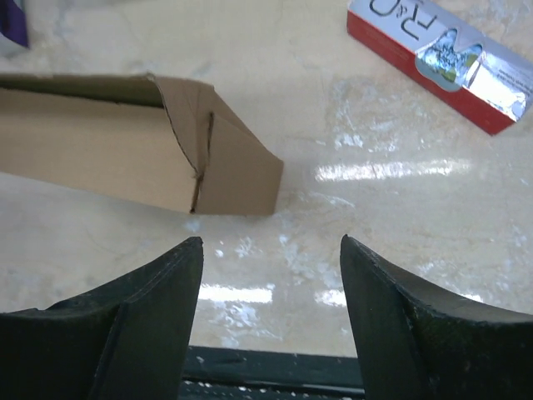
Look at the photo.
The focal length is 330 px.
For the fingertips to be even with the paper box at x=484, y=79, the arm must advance 18.0 centimetres.
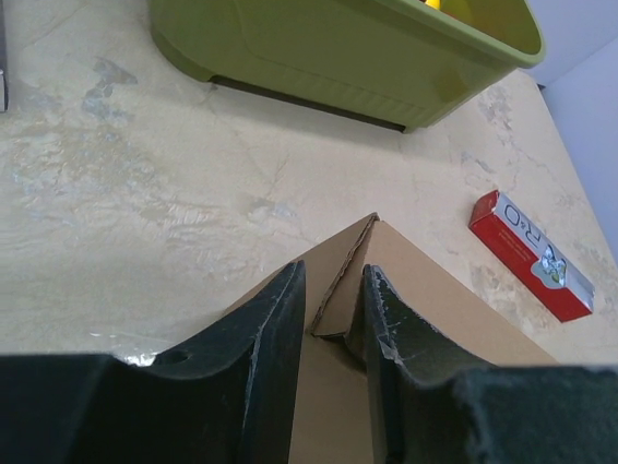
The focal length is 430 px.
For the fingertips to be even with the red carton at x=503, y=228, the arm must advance 22.9 centimetres.
